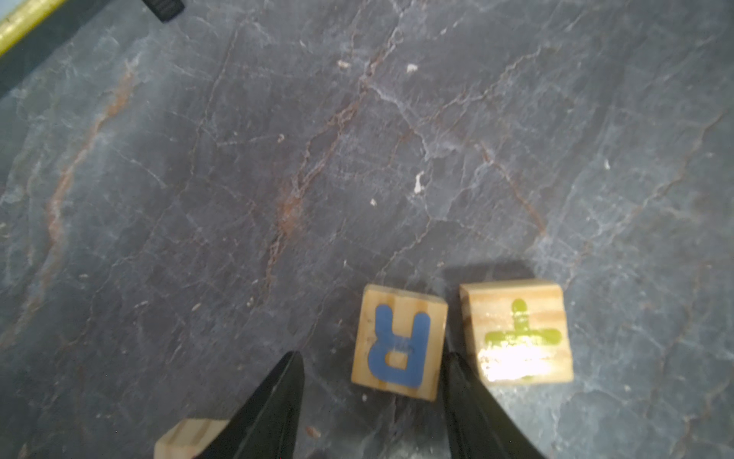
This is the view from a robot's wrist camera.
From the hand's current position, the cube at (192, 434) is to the left.
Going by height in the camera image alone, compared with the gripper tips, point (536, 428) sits lower.
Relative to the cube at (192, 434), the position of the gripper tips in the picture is higher.
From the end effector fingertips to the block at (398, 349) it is 0.017 metres.
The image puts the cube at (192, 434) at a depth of 0.096 metres.
